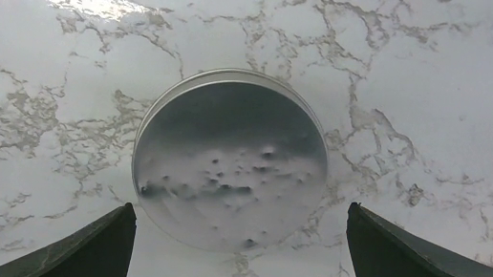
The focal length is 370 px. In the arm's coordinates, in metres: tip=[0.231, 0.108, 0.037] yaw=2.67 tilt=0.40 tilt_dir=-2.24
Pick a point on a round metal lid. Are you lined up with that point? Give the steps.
Round metal lid: pixel (230, 159)
Going straight down, the gripper lands at: (236, 197)
Gap right in the image: about -0.002 m
Gap up in the image: about 0.018 m
Image right, in the arm's axes = (cos(yaw), sin(yaw)) = (cos(2.67), sin(2.67)) = (-0.891, 0.454)
Image up, in the arm's axes = (-sin(yaw), cos(yaw)) = (-0.454, -0.891)
Move = gap right * image right + gap up * image up = -0.002 * (-0.891, 0.454) + 0.018 * (-0.454, -0.891) = (-0.006, -0.017) m
New position = tip + move = (0.231, 0.108) + (-0.006, -0.017) = (0.225, 0.091) m
Distance to move = sqrt((-0.006)^2 + (-0.017)^2) = 0.018 m
Lined up (within 0.02 m)? 0.018 < 0.02, so yes
